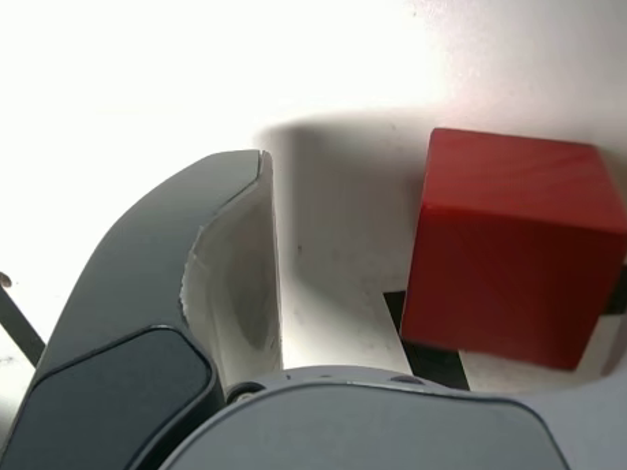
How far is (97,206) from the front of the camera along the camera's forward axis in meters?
0.19

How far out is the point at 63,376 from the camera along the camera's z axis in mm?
69

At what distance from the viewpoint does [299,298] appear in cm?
19.3

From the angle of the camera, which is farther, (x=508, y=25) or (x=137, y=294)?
(x=508, y=25)

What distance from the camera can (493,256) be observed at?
11.6 cm

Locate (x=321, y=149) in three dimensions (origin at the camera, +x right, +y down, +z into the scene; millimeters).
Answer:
(2, -25, 157)

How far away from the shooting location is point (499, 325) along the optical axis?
125 mm

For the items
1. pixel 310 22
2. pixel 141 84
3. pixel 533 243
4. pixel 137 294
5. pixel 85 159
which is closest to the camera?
pixel 137 294

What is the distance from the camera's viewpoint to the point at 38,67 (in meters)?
0.16

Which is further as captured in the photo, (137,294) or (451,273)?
(451,273)

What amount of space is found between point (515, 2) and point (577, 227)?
0.05 meters

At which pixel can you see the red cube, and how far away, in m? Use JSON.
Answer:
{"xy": [515, 246], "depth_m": 0.114}

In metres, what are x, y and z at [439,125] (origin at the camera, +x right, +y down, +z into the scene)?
(0.033, -0.030, 0.145)

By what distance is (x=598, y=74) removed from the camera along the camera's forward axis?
129 millimetres

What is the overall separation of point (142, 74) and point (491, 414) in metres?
0.14

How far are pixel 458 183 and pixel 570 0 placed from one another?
4.8 centimetres

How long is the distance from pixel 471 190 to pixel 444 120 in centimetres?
3.3

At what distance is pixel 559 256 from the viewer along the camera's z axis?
11.3 centimetres
